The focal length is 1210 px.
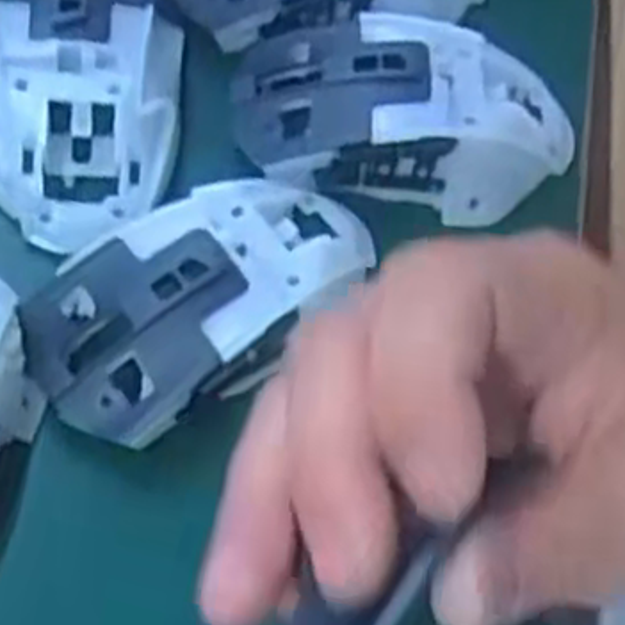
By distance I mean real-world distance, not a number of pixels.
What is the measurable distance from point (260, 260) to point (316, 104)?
67mm

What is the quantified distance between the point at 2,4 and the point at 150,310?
121mm

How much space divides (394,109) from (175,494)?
141 millimetres

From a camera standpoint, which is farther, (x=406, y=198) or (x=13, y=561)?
(x=406, y=198)

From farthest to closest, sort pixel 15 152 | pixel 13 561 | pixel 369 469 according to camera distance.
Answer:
pixel 15 152, pixel 13 561, pixel 369 469

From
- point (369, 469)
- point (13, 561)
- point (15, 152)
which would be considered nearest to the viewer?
point (369, 469)

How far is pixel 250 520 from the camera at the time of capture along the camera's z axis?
217mm

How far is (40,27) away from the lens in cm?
38.8

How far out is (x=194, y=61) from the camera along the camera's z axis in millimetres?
432

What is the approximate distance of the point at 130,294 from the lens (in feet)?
1.140

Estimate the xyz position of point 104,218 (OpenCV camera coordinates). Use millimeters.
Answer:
(-66, -30, 383)

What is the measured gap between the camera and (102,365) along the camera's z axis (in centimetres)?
34.3

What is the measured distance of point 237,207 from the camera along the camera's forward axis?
368 mm

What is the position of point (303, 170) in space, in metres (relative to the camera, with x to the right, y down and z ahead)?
(-0.003, -0.046, 0.397)

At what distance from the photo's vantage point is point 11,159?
0.381m

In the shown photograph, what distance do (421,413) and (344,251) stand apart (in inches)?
6.95

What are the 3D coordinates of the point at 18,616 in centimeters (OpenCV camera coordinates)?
(-8.1, 8.4, 32.4)

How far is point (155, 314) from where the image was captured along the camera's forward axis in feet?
1.127

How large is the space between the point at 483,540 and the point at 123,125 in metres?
0.223

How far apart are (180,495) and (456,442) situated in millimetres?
160

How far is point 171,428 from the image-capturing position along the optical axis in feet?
1.162

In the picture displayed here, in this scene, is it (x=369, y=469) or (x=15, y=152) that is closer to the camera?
(x=369, y=469)
